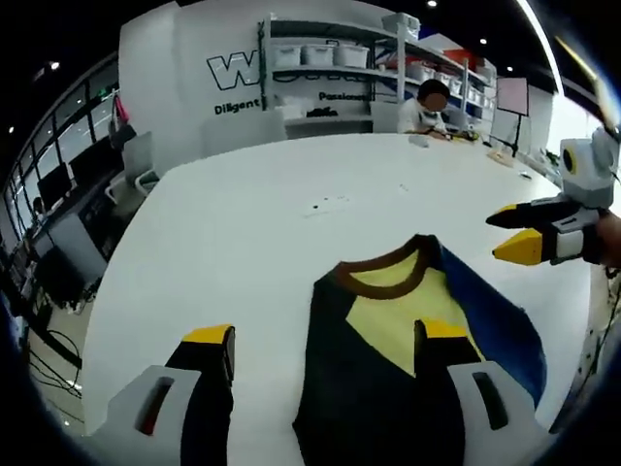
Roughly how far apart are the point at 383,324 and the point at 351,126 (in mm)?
2689

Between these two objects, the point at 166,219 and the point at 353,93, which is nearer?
the point at 166,219

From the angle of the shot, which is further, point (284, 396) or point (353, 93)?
point (353, 93)

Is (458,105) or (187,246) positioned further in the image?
(458,105)

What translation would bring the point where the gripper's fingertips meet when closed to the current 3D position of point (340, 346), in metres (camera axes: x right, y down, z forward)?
(0.028, 0.064, 0.060)

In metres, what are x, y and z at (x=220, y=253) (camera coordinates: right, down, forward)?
(-0.149, 0.034, 0.301)

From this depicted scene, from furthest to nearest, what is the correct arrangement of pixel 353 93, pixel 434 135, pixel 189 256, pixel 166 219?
1. pixel 353 93
2. pixel 434 135
3. pixel 166 219
4. pixel 189 256

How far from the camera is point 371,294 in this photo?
0.234 meters

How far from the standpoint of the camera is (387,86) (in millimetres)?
2288

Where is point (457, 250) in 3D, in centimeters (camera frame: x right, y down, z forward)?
(23.9, 3.1, 28.5)

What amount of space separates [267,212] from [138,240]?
314 mm

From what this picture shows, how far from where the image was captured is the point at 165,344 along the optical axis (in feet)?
0.576

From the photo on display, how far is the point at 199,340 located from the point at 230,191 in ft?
1.478

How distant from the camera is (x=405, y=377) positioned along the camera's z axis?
0.490 feet

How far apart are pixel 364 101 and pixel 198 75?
2215 mm

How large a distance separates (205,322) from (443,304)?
0.296m

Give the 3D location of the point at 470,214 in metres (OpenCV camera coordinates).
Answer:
(0.351, -0.042, 0.368)

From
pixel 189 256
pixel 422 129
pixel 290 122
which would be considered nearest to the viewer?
pixel 189 256

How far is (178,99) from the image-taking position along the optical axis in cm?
153.7

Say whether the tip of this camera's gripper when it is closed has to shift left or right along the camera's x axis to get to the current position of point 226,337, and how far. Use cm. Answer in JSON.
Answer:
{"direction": "left", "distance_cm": 4.1}

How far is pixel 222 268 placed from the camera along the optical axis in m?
0.278

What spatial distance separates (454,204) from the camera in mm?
399

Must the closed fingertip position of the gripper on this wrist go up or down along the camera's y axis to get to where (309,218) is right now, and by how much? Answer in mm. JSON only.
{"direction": "up", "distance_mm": 75}

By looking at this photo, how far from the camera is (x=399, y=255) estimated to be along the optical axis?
274mm

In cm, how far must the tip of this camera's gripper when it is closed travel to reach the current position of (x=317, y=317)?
9.7

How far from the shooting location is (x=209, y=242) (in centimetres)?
32.4

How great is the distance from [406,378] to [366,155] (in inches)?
25.27
